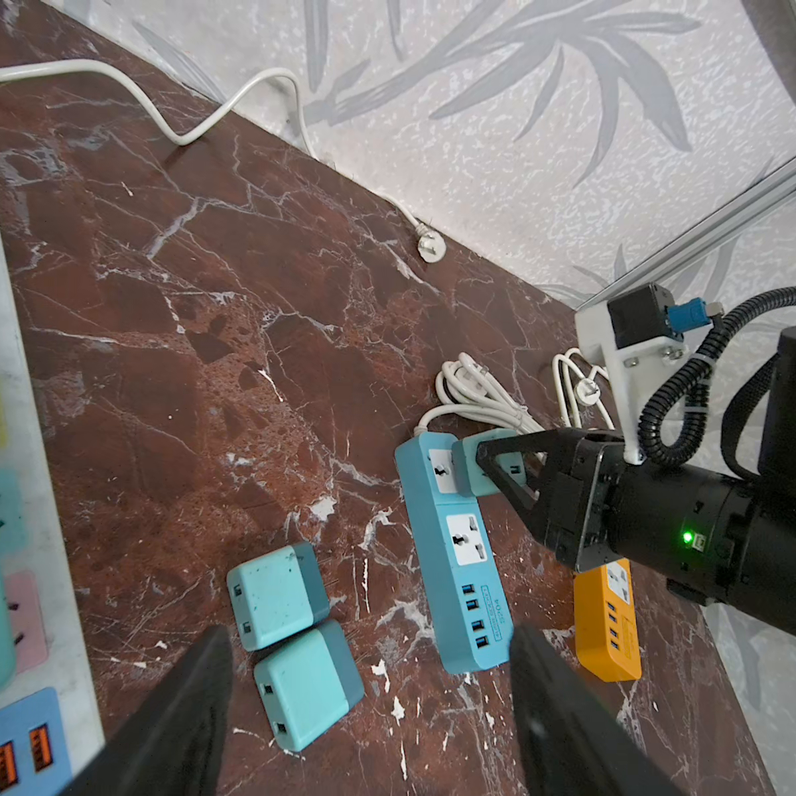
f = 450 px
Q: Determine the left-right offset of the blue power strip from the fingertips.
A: right 0.053 m
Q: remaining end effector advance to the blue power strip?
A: 0.160 m
